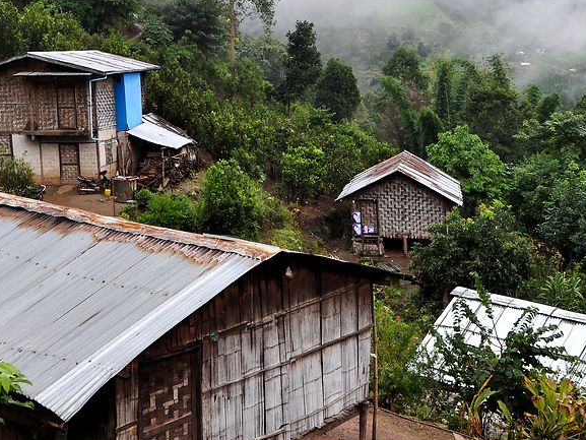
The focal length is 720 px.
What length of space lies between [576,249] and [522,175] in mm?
6129

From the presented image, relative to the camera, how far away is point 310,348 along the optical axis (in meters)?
9.81

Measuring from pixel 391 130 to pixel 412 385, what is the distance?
2562 centimetres

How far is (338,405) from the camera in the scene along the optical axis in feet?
34.8

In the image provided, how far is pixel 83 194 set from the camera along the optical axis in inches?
830

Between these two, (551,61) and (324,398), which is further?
(551,61)

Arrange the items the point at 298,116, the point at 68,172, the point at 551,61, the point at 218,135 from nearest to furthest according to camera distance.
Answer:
the point at 68,172
the point at 218,135
the point at 298,116
the point at 551,61

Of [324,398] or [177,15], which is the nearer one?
[324,398]

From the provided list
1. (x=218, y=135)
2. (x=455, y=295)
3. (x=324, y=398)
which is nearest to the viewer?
(x=324, y=398)

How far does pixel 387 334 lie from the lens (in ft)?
49.2

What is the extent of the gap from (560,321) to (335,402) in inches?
276

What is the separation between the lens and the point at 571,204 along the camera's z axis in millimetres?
22441

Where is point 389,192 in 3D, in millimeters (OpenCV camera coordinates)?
(3390, -974, 25232)

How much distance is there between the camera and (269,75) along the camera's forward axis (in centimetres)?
4441

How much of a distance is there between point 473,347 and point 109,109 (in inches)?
527

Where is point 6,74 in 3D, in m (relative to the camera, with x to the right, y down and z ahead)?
(-8.34, -4.23, 20.67)

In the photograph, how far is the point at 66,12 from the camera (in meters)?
29.7

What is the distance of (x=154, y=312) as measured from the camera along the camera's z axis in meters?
7.53

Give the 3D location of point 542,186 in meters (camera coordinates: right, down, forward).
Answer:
(9.00, -1.22, 25.87)

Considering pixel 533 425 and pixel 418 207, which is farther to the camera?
pixel 418 207

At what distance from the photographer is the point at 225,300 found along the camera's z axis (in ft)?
27.7

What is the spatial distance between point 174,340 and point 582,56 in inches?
3004

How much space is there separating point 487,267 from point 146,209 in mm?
9287
